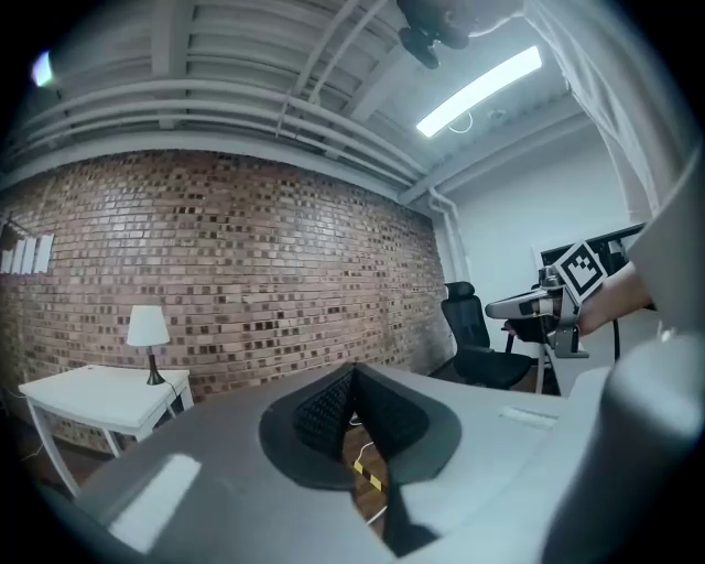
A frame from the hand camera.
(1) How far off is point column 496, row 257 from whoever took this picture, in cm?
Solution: About 173.2 centimetres.
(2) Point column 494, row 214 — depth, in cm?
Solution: I'd say 172.4 centimetres.
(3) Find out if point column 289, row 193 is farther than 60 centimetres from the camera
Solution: yes
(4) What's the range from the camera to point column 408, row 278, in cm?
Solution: The depth is 189.9 centimetres.
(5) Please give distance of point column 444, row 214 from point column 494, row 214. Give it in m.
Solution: Estimated: 0.693 metres.
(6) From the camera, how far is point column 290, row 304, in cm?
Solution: Somewhere near 111.9 centimetres.
